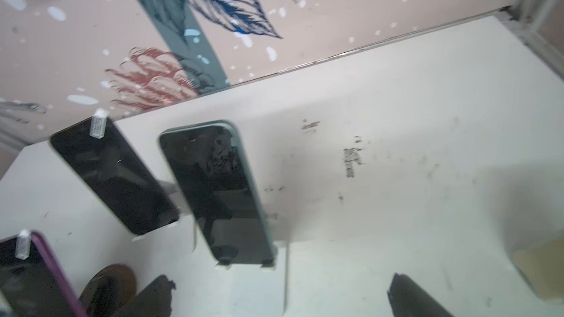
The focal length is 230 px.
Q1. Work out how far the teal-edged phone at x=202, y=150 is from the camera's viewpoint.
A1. 179 millimetres

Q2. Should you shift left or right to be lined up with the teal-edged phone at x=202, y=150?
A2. left

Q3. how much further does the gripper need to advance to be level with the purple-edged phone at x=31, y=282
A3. 92 millimetres

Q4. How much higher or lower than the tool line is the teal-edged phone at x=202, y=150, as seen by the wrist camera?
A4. 14 millimetres up

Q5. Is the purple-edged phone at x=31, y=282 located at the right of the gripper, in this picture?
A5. no

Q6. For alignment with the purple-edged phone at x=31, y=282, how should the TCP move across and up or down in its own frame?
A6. 265 millimetres left, 126 millimetres down

